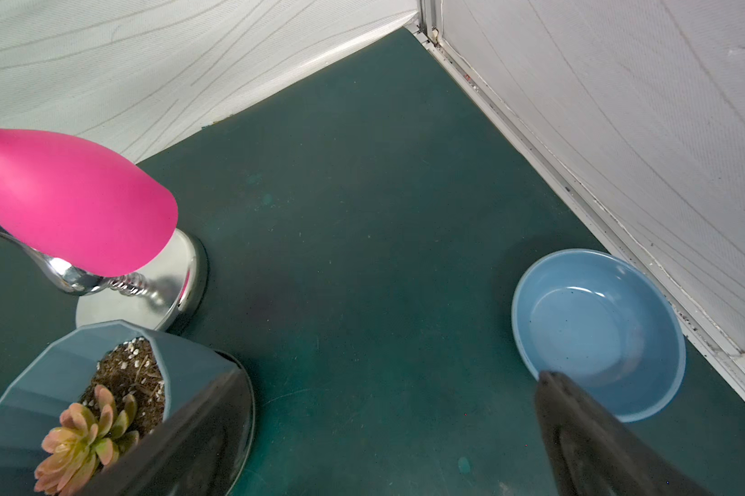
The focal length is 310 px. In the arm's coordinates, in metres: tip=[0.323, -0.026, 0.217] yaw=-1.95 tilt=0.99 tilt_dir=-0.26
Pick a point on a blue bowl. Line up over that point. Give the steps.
Blue bowl: pixel (600, 329)
Going straight down, the gripper lands at: (427, 403)
Offset right in the picture ~ 0.156 m
Offset up in the picture ~ 0.055 m
Picture right, in the arm's axes = (cos(yaw), sin(yaw)) = (cos(-1.95), sin(-1.95)) = (-0.370, -0.929)
Picture up, in the arm's axes = (-sin(yaw), cos(yaw)) = (0.929, -0.370)
Move = offset right * picture right + offset up * picture up = 0.156 * (-0.370, -0.929) + 0.055 * (0.929, -0.370) = (-0.007, -0.165) m
New position = tip + move = (0.323, -0.026) + (-0.007, -0.165) = (0.316, -0.191) m
Length of the move = sqrt((-0.007)**2 + (-0.165)**2) = 0.165 m
Lined up already (within 0.02 m)? 0.165 >= 0.02, so no
